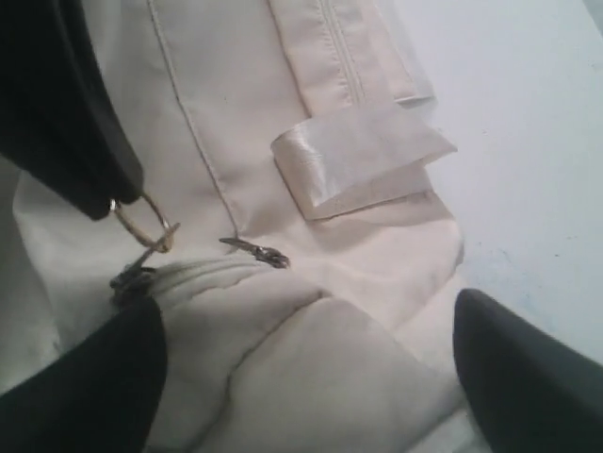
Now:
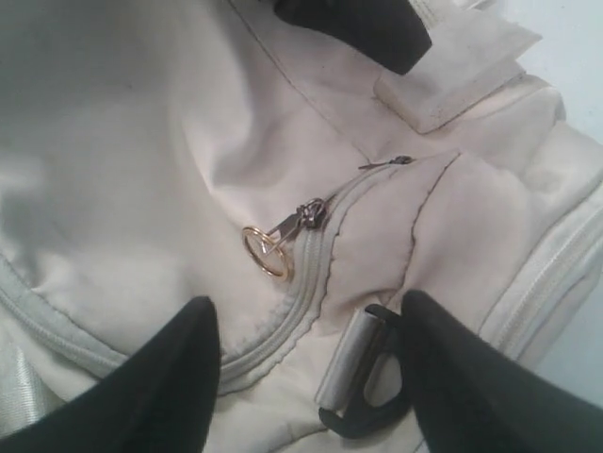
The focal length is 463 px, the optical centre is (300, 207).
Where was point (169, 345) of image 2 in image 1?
on the gripper
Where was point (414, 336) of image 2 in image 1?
on the gripper
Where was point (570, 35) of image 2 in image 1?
[487, 161]
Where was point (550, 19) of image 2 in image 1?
[476, 139]
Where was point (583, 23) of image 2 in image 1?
[502, 154]
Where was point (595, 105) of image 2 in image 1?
[488, 237]
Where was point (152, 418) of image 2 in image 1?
on the gripper
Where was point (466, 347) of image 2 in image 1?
on the gripper
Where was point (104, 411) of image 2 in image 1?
on the gripper
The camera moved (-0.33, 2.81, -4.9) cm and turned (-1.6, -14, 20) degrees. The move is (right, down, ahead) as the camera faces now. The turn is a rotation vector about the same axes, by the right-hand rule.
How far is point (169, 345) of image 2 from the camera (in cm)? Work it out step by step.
Match in image 1: it moves with the camera, so can't triangulate
Estimated depth ~ 9.2 cm
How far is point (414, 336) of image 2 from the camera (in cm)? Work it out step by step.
Match in image 1: it moves with the camera, so can't triangulate
Estimated depth ~ 10.5 cm
